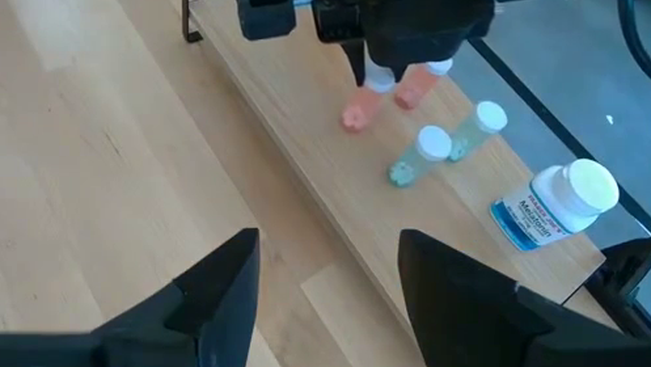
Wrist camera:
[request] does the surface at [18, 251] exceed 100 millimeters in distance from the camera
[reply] Yes.
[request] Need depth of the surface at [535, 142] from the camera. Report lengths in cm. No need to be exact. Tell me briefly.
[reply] Seen from the camera, the surface at [535, 142] lies at a depth of 169 centimeters.
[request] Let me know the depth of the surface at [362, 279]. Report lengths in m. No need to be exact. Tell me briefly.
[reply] The estimated depth of the surface at [362, 279] from the camera is 0.37 meters.
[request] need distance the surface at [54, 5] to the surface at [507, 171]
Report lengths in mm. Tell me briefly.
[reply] The distance separating the surface at [54, 5] and the surface at [507, 171] is roughly 471 millimeters.
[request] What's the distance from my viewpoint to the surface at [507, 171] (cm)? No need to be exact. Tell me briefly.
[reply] Looking through the camera, the surface at [507, 171] is about 41 centimeters away.
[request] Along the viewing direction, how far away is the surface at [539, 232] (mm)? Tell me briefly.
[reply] The surface at [539, 232] sits 345 millimeters from the camera.
